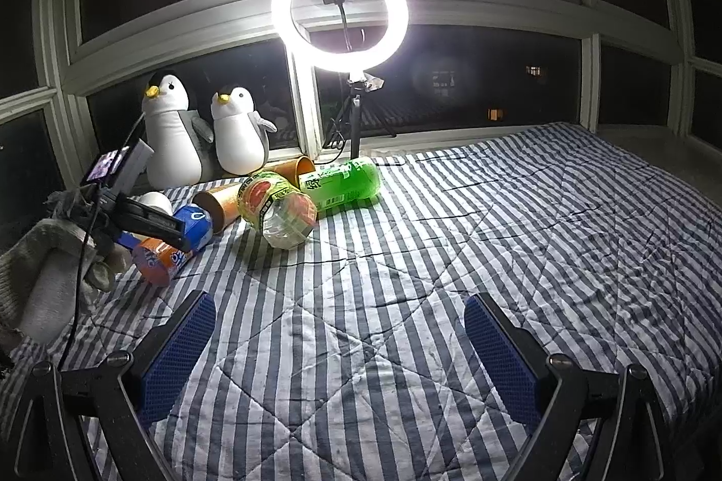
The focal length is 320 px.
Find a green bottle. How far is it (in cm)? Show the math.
Location: (348, 182)
Opposite edges: (334, 164), (346, 203)
Size in the image = sqrt((346 - 334)^2 + (203 - 164)^2) = 41 px
Real size: about 6.4 cm
Distance from the camera = focal length * real size / size in the image = 320 * 6.4 / 41 = 50.0 cm
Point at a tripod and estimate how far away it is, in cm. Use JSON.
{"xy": [340, 4], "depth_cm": 54.6}
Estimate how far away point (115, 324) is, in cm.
28.9
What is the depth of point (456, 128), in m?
0.81
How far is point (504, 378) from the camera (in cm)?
7.5
